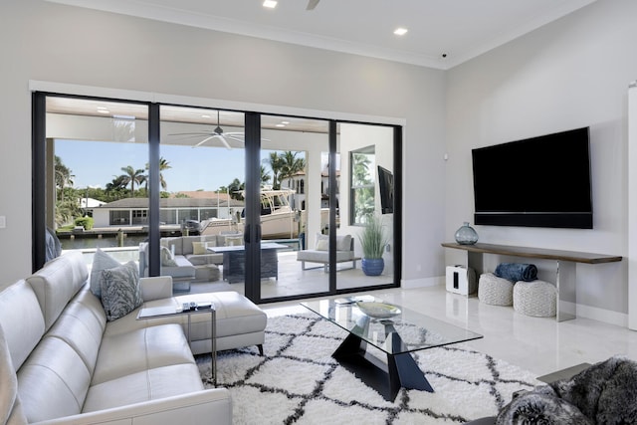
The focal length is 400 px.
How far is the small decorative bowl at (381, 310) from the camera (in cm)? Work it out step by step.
Edges: (357, 306), (401, 311)
Actual size ≈ 35.7 cm
Size in pixels = √((401 - 357)² + (311 - 306)²) = 44 px
Depth = focal length · actual size / size in pixels = 400 · 35.7 / 44 = 324.5 cm
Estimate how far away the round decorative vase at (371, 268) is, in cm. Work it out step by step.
Edges: (361, 267), (384, 267)
Actual size ≈ 34.1 cm
Size in pixels = 384 - 361 = 23 px
Depth = focal length · actual size / size in pixels = 400 · 34.1 / 23 = 593.0 cm
